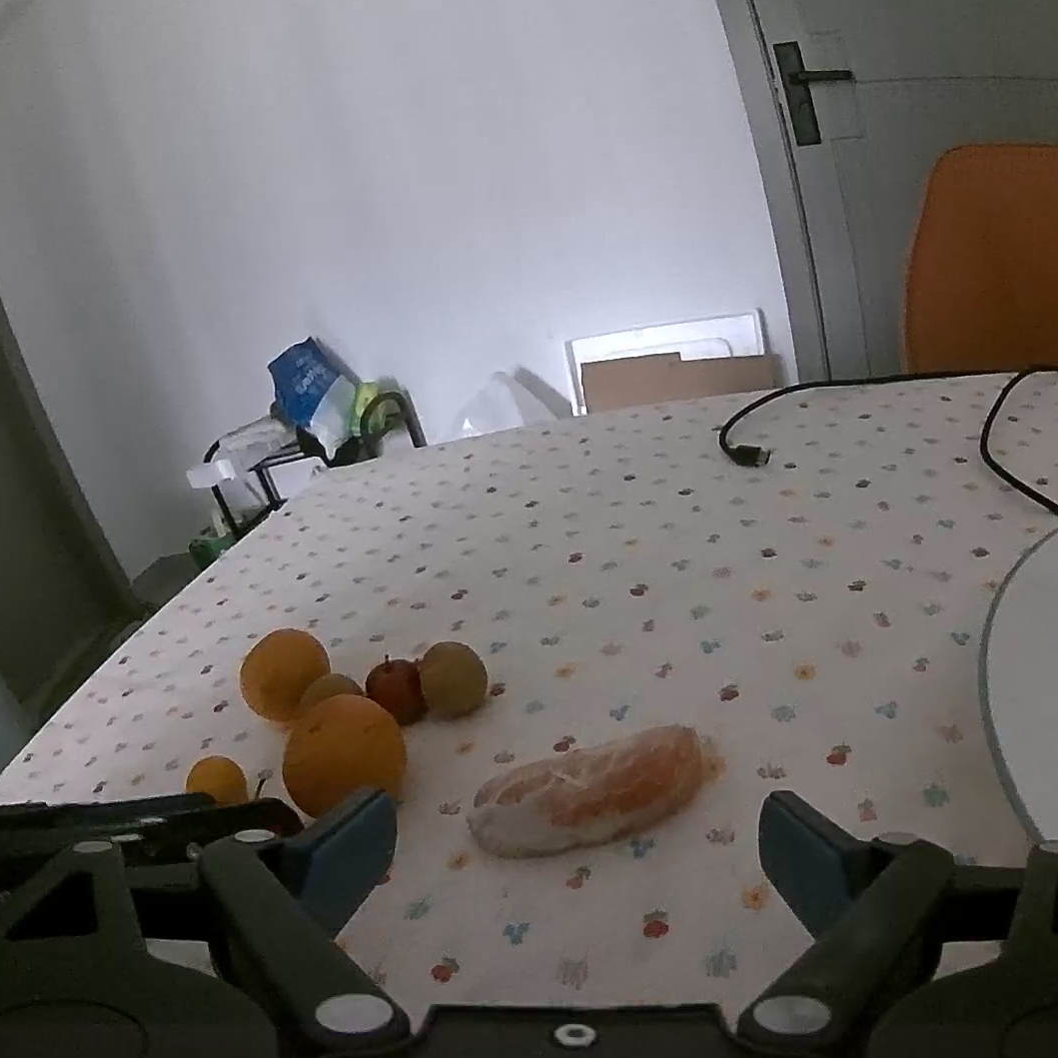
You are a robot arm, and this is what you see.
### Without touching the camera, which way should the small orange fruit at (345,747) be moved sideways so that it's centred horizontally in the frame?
right

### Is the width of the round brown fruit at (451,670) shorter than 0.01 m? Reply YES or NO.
NO

